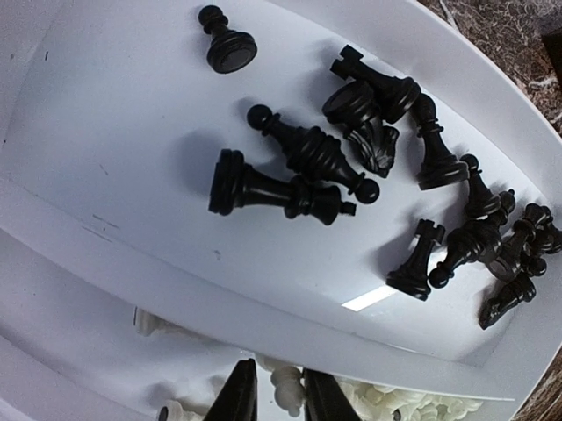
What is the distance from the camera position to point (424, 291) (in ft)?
0.314

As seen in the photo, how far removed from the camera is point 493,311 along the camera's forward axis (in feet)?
0.366

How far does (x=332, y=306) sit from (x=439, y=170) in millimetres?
61

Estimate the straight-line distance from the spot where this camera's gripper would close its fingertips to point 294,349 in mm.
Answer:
14

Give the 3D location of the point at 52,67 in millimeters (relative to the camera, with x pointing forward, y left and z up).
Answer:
(81, 82, 53)

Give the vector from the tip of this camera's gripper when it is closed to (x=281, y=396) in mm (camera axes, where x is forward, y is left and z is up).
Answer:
(-12, 0, -2)

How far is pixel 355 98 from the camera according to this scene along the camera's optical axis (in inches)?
3.23

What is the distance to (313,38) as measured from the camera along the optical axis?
88mm

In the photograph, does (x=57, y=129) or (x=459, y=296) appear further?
(x=459, y=296)

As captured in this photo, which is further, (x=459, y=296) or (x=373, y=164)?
(x=459, y=296)

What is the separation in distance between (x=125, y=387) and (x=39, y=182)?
90 millimetres

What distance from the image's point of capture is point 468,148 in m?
0.101

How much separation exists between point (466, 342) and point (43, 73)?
0.719 ft

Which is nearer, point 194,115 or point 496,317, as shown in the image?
point 194,115

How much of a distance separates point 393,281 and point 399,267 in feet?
0.035

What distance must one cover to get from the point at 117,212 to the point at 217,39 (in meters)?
0.064

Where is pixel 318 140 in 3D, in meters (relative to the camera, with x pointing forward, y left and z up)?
(0.083, -0.013, 0.020)

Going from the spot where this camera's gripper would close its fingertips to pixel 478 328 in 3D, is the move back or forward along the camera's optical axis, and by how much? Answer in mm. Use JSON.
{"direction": "forward", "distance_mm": 25}

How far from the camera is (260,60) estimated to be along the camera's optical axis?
8.8cm

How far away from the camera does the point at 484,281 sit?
4.45 inches

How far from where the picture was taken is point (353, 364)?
90 millimetres

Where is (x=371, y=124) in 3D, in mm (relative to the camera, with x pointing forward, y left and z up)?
(86, -30, 26)

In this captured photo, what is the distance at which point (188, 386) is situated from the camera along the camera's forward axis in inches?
4.13

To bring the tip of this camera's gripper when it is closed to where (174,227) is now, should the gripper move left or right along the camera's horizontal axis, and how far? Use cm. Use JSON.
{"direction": "left", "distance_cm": 3.5}

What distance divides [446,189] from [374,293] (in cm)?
4.9
